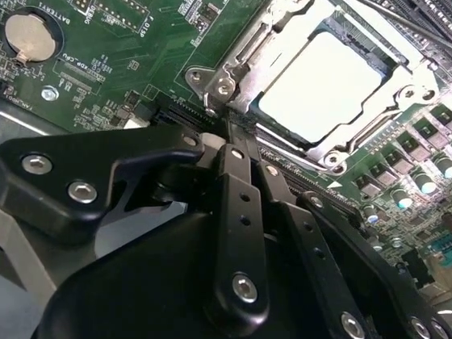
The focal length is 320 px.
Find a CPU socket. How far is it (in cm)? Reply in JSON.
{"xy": [317, 77], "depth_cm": 13.8}
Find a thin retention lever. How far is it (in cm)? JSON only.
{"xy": [416, 28], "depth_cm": 13.2}
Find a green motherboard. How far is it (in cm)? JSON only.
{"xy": [127, 45], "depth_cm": 13.9}
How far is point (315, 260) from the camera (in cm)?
8.2
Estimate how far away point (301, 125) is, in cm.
15.3
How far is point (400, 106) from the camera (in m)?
0.15
